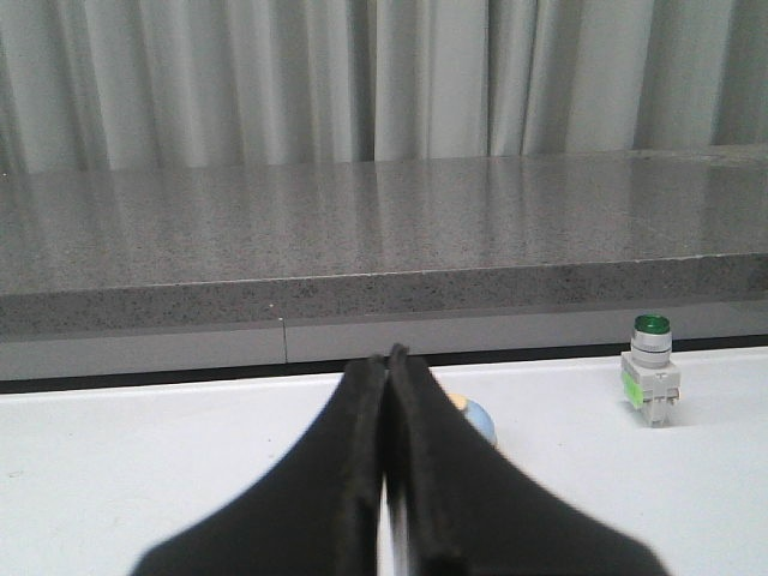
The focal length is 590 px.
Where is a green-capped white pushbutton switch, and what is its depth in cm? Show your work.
Position in the image: (651, 375)
Edges: (651, 315), (651, 426)
Apparent size = 426 - 315 = 111 px
True size ~ 8.5 cm
Depth = focal length * true size / apparent size = 590 * 8.5 / 111 = 45.2 cm
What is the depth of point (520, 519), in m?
0.07
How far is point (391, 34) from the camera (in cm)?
106.5
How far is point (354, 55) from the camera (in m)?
1.08
